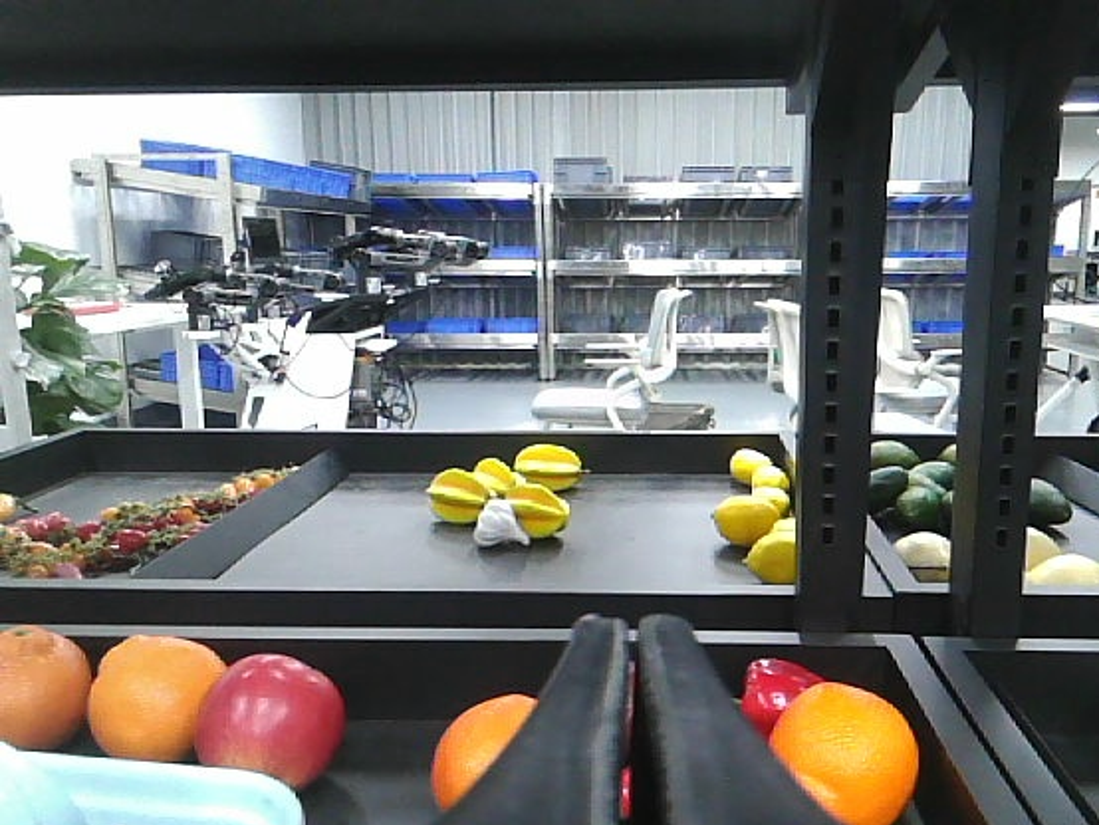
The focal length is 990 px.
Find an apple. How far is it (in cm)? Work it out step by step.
Position in the image: (270, 718)
Endpoints: (208, 699), (342, 736)
Size in pixels = √((342 − 208)² + (736 − 699)²) = 139 px
Actual size ≈ 9.0 cm
Distance = focal length × actual size / size in pixels = 990 × 9.0 / 139 = 64.1 cm
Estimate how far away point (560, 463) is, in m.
1.438
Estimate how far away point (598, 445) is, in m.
1.548
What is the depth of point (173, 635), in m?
0.783
